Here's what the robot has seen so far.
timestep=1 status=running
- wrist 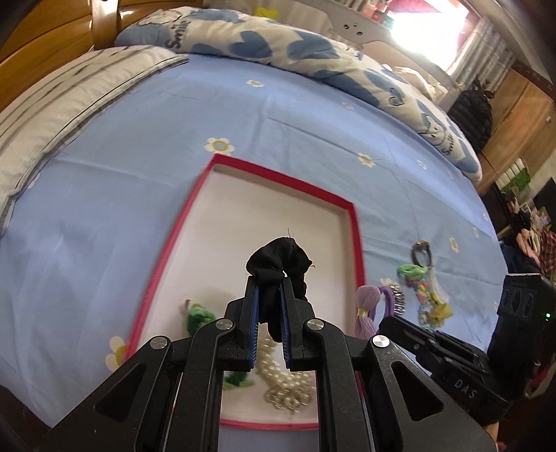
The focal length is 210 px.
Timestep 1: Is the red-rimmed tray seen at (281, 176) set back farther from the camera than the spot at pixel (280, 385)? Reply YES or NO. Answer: YES.
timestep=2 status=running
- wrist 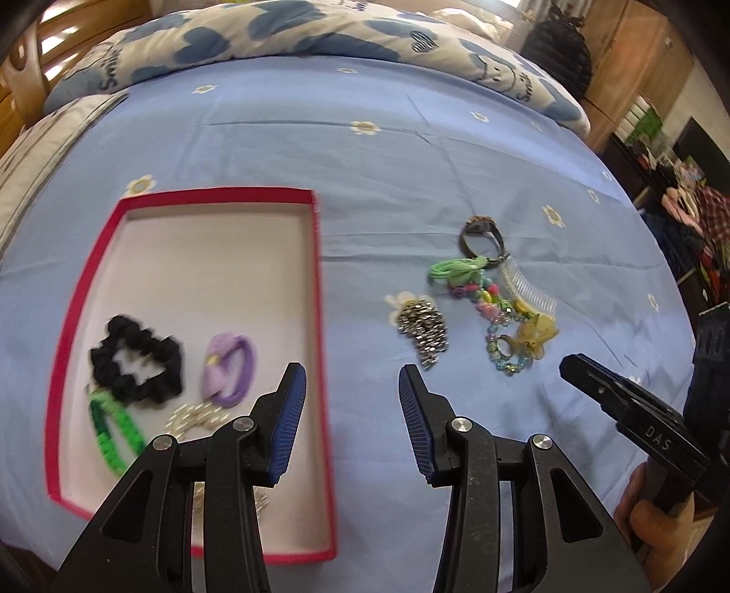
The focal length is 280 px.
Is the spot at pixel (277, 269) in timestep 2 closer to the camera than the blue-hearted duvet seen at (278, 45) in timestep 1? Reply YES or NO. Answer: YES.
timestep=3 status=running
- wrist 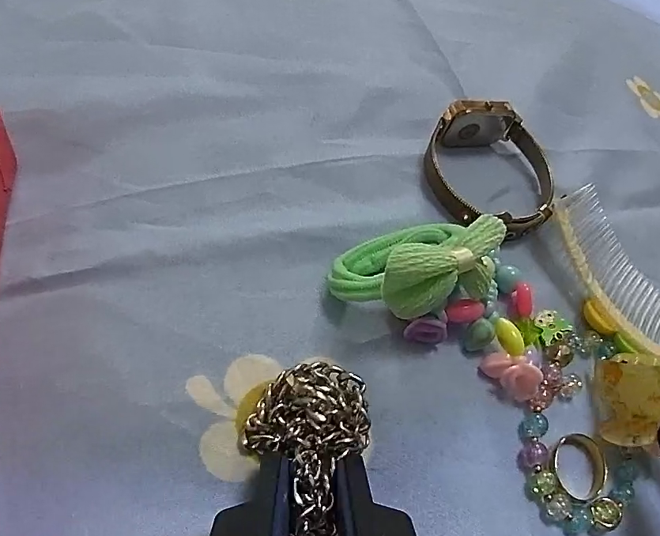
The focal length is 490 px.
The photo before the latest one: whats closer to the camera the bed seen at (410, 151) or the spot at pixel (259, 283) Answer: The spot at pixel (259, 283).
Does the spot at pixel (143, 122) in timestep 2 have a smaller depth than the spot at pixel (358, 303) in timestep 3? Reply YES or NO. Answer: NO.
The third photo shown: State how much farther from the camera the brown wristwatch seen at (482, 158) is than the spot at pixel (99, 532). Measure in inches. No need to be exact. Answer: 4 inches.
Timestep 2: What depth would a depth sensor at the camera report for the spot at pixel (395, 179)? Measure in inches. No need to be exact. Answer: 12 inches.
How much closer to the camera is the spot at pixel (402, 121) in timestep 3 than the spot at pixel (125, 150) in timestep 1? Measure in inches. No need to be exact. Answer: 2 inches.
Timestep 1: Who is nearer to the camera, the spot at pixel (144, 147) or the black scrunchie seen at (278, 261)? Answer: The black scrunchie seen at (278, 261).
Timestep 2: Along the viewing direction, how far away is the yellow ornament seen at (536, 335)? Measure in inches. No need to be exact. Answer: 8 inches.
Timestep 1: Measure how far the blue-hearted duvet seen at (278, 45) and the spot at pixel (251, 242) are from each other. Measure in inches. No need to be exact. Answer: 28 inches.
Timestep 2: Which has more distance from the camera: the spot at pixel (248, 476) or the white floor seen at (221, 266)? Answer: The white floor seen at (221, 266).
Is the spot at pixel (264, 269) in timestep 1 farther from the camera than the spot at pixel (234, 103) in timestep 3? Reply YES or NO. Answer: NO.
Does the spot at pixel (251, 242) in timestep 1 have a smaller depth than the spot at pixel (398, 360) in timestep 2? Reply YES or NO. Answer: NO.
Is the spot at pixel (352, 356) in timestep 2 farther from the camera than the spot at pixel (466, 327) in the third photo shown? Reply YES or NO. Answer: YES.
